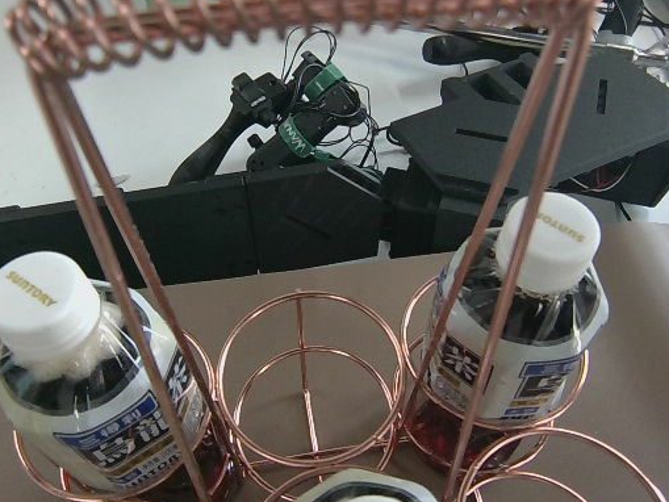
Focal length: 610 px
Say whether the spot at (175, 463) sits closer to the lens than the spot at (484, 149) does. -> Yes
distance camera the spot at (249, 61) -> 30.5 inches
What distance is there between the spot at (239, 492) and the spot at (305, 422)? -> 2.2 inches
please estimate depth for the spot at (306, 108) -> 22.0 inches
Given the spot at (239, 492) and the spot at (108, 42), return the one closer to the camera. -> The spot at (108, 42)
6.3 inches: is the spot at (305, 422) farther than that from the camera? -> Yes
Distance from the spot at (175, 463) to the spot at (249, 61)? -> 24.2 inches
